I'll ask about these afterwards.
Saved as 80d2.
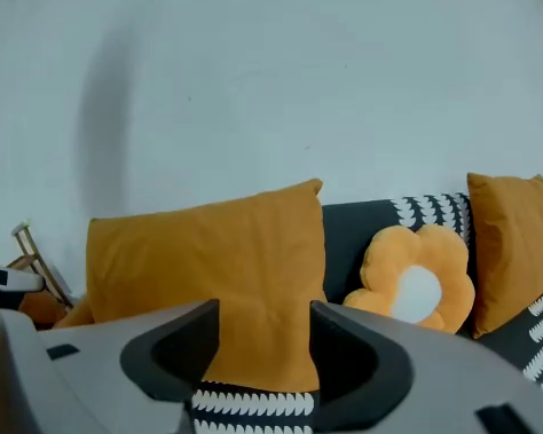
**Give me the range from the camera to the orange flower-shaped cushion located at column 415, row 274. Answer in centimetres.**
about 26.4 centimeters

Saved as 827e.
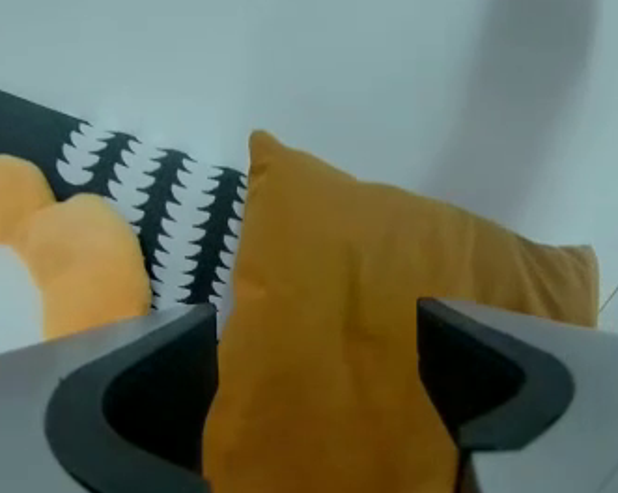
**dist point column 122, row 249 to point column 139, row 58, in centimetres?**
about 19.2 centimeters

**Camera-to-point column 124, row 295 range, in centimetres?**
about 20.9 centimeters

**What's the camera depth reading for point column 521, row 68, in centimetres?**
about 25.2 centimeters

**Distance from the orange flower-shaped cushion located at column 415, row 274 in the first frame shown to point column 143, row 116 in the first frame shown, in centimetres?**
about 65.4 centimeters

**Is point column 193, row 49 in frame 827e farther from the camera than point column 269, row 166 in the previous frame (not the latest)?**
no

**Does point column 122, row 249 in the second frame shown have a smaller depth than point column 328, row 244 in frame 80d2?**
yes

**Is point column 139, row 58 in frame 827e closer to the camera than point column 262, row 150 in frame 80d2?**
yes

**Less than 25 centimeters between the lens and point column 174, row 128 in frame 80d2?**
no

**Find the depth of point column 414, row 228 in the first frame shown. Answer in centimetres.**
about 31.4 centimeters

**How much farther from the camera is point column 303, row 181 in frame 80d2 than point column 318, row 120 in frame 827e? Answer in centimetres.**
7.8 centimeters

